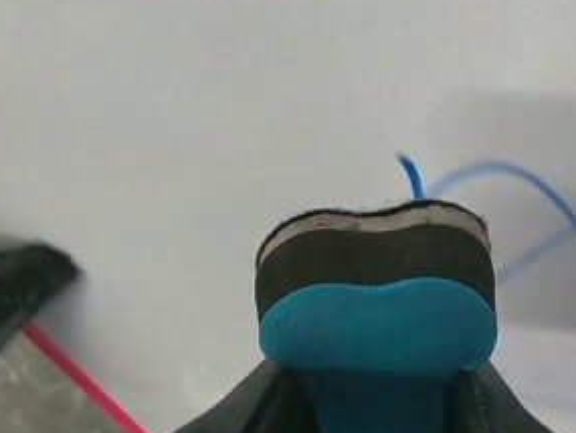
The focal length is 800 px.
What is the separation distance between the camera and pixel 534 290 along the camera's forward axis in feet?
0.639

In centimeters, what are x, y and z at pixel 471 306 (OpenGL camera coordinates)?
(2.7, -1.3, -11.2)

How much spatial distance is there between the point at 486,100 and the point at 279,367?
2.81 inches

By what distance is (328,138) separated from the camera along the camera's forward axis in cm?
17.7

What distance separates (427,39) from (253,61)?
37mm

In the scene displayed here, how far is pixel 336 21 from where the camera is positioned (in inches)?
6.16

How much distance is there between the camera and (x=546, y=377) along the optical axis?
0.711 feet

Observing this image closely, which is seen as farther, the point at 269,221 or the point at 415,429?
the point at 269,221

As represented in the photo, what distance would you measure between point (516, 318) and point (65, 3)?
0.130m

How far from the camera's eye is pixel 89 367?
0.263m

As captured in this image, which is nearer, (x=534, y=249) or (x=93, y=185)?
(x=534, y=249)

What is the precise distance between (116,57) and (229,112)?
0.084ft

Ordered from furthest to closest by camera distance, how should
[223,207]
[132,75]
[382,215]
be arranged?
[223,207] → [132,75] → [382,215]

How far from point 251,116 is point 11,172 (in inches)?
2.69

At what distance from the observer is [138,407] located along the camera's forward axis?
273 mm

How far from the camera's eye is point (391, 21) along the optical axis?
153mm

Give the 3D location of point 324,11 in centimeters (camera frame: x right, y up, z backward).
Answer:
(0.7, 3.9, -15.6)

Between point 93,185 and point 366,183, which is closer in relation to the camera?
point 366,183

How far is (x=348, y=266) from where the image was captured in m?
0.116

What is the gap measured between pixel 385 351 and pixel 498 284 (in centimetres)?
8.7

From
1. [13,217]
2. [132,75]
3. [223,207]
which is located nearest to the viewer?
[132,75]

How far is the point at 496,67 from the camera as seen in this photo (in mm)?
153

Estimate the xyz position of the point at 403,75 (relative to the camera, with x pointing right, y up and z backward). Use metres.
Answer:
(0.023, 0.028, -0.161)
